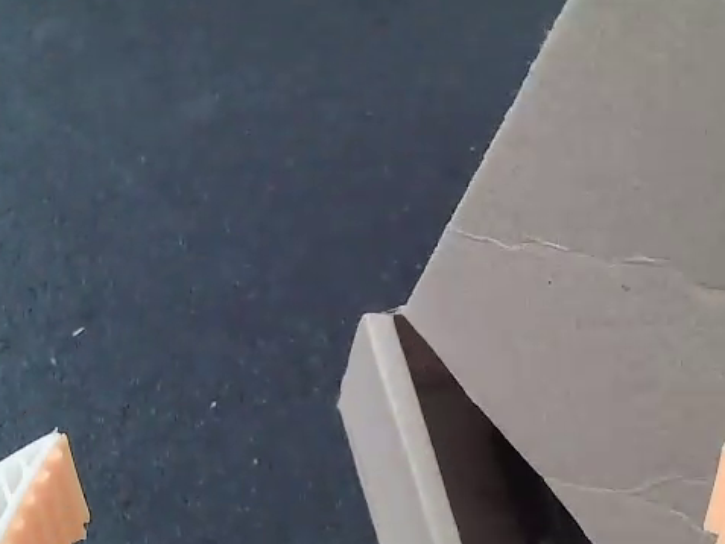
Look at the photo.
> Less than 7 inches between the lens and the spot at (318, 20)? Yes or no?
no
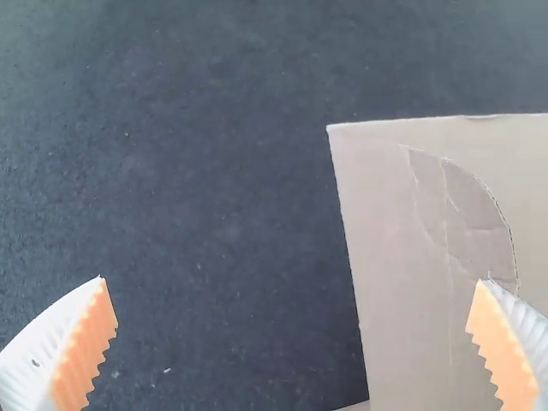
> Less than 6.5 inches between the lens and the spot at (49, 131)? Yes or no?
no
